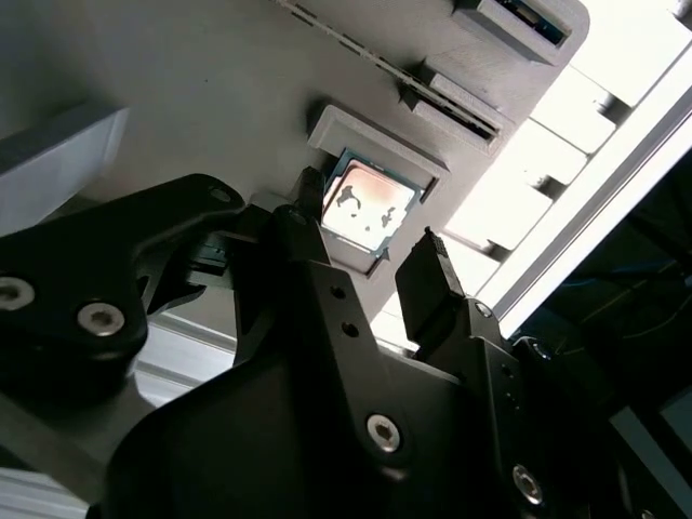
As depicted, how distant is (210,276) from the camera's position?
0.115m

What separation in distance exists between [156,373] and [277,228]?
0.189m

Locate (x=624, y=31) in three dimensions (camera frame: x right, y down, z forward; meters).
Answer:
(0.110, -0.089, 0.166)

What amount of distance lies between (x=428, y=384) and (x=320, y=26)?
129mm

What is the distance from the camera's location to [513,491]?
0.212ft

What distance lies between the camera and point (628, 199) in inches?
7.94

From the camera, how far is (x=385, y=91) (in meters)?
0.167

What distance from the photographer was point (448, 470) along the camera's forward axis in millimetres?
69

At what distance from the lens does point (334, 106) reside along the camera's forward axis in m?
0.160

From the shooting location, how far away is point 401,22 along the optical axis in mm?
155

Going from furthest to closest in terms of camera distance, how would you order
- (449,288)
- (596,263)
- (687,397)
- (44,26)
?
(596,263) → (687,397) → (44,26) → (449,288)

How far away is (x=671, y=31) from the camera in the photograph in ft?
0.548

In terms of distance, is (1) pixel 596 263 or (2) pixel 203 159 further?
(1) pixel 596 263

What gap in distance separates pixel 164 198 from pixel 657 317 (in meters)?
1.613

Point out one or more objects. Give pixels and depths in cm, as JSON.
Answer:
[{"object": "cpu", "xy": [370, 207], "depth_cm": 17.8}]

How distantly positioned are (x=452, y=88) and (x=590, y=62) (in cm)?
7.2

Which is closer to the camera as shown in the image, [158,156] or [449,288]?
[449,288]

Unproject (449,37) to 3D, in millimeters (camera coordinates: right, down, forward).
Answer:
(39, -82, 158)
